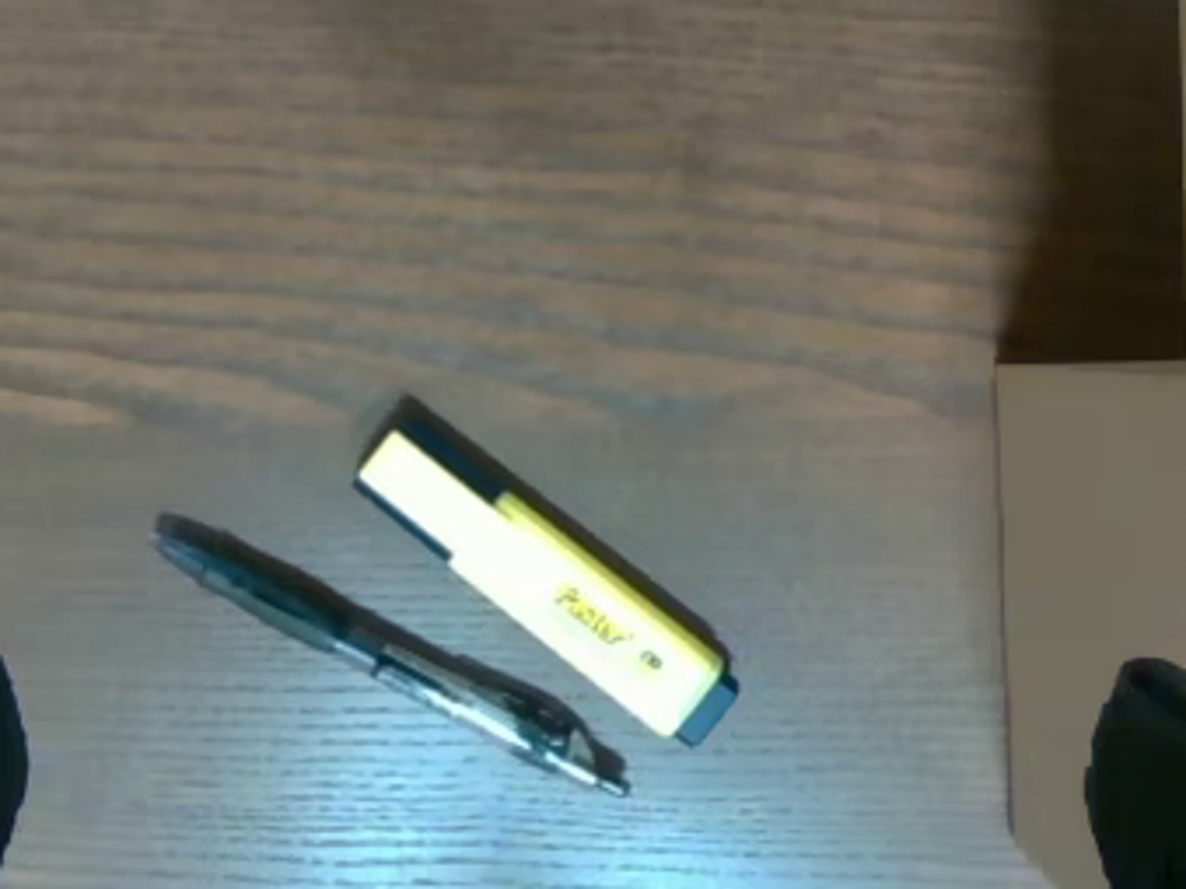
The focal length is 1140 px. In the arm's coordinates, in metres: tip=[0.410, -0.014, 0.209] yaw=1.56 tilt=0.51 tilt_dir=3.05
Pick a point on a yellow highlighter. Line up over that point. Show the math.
Yellow highlighter: at (435, 477)
Spot straight below the gripper: (506, 485)
Offset right in the picture ≈ -0.019 m
Offset up in the picture ≈ 0.003 m
Picture right, in the arm's axes = (cos(yaw), sin(yaw)) = (cos(1.56), sin(1.56)) = (0.011, 1.000)
Picture up, in the arm's axes = (-sin(yaw), cos(yaw)) = (-1.000, 0.011)
Move = offset right × picture right + offset up × picture up = -0.019 × (0.011, 1.000) + 0.003 × (-1.000, 0.011) = (-0.003, -0.019) m
Target = tip + move = (0.410, -0.014) + (-0.003, -0.019) = (0.407, -0.033) m
Length of the move = √((-0.003)² + (-0.019)²) = 0.019 m
Lined up before moving (within 0.02 m)? 0.019 < 0.02, so yes
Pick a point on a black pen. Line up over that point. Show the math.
Black pen: at (449, 684)
Spot straight below the gripper: (506, 485)
Offset right in the picture ≈ -0.014 m
Offset up in the picture ≈ -0.053 m
Picture right, in the arm's axes = (cos(yaw), sin(yaw)) = (cos(1.56), sin(1.56)) = (0.011, 1.000)
Picture up, in the arm's axes = (-sin(yaw), cos(yaw)) = (-1.000, 0.011)
Move = offset right × picture right + offset up × picture up = -0.014 × (0.011, 1.000) + (-0.053) × (-1.000, 0.011) = (0.053, -0.015) m
Target = tip + move = (0.410, -0.014) + (0.053, -0.015) = (0.463, -0.029) m
Length of the move = √(0.053² + (-0.015)²) = 0.055 m
Lined up before moving (within 0.02 m)? 0.055 ≥ 0.02, so no
